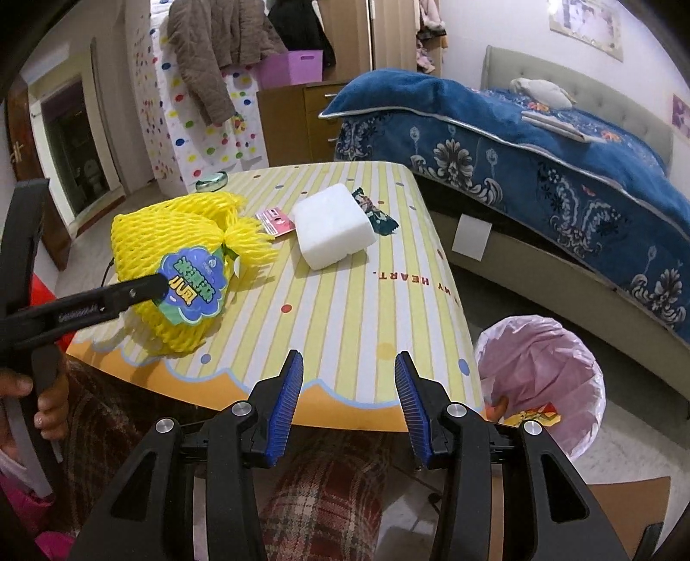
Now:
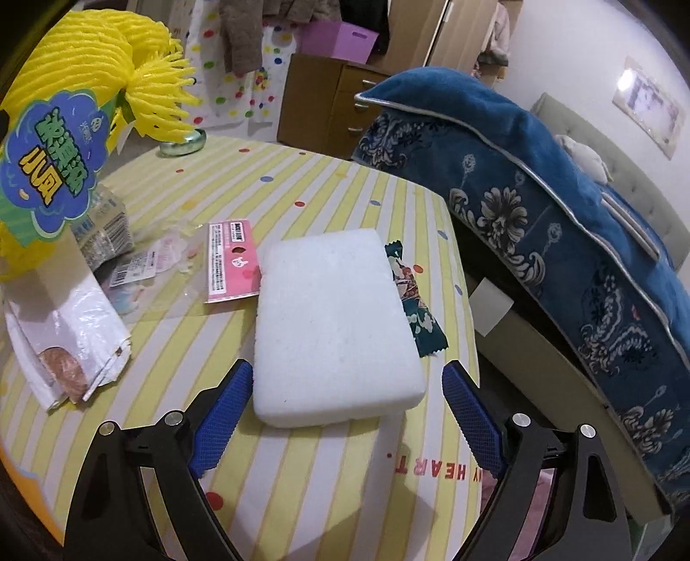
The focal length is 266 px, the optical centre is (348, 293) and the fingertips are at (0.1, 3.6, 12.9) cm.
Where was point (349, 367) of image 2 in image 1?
[338, 226]
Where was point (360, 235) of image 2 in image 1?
[334, 187]
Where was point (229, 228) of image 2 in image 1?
[268, 212]
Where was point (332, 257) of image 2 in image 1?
[323, 198]
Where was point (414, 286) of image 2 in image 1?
[371, 204]
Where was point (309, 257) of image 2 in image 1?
[313, 202]
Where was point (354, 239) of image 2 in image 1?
[332, 189]
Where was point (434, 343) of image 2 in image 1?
[391, 226]
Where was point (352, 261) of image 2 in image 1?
[332, 196]
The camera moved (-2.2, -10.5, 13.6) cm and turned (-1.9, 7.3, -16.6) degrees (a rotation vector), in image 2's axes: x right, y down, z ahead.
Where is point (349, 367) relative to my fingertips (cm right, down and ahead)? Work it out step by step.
Match in image 1: (338, 226)
Lens distortion: small
Without the rotation = (338, 226) rotated by (1.9, -7.3, 16.6) degrees = (325, 211)
Disparity in y = 211 - 367 = -156 px
Pixels from centre = 211 - 293 = -82 px
Depth = (focal length × move down - pixels from centre × move ahead) / disparity = (266 × (-10.5) - (-82) × 13.6) / (-156) = (-2793 - (-1115.2)) / (-156) = -1677.8 / (-156) = 10.8 cm
Right of the camera = (x - centre x) × depth / focal length = (349 - 348) × 10.8 / 266 = 0.0 cm
Down from the camera = (y - centre y) × depth / focal length = (367 - 293) × 10.8 / 266 = 3.0 cm
From the fingertips = (right, down, depth) - fingertips = (0.0, 3.0, 10.8) - (0.1, 3.6, 12.9) = (-0.1, -0.6, -2.1) cm
Would closing now pinch that exact spot? maybe
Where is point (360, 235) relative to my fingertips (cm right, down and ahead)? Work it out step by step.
Match in image 1: (334, 187)
Lens distortion: too large to triangulate
Estimated depth ≈ 14.7 cm
Right of the camera = (x - centre x) × depth / focal length = (360 - 348) × 14.7 / 266 = 0.7 cm
Down from the camera = (y - centre y) × depth / focal length = (235 - 293) × 14.7 / 266 = -3.2 cm
From the fingertips = (right, down, depth) - fingertips = (0.7, -3.2, 14.7) - (0.1, 3.6, 12.9) = (0.6, -6.8, 1.8) cm
Would closing now pinch that exact spot? no
